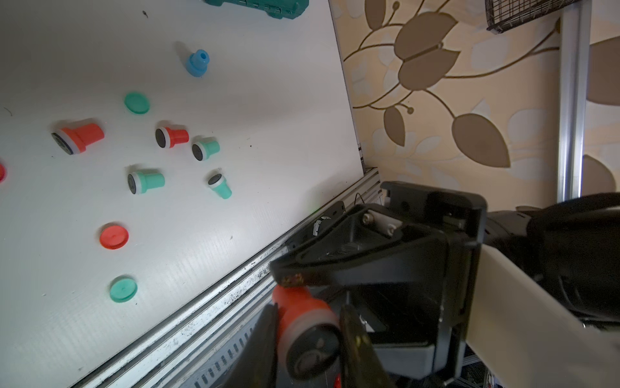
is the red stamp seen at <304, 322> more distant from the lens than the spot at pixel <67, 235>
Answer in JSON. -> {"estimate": false}
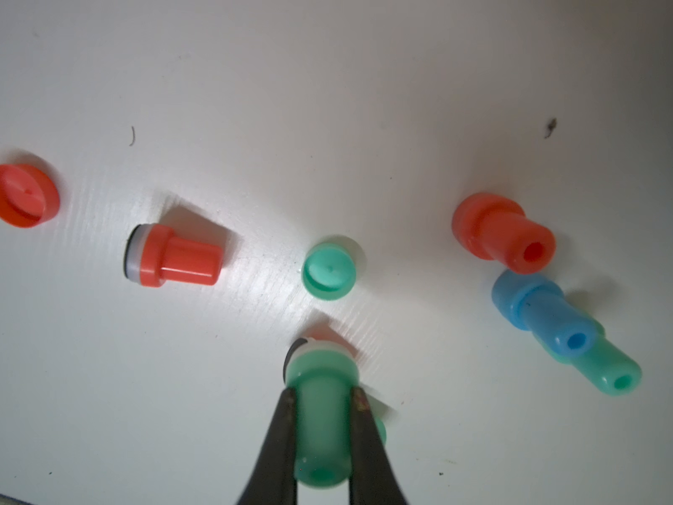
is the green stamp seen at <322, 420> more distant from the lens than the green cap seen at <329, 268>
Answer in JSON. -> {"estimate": false}
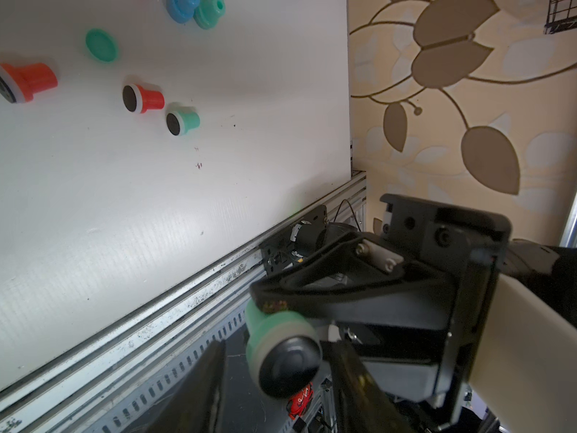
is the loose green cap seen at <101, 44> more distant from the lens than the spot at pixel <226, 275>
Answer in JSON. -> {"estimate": false}
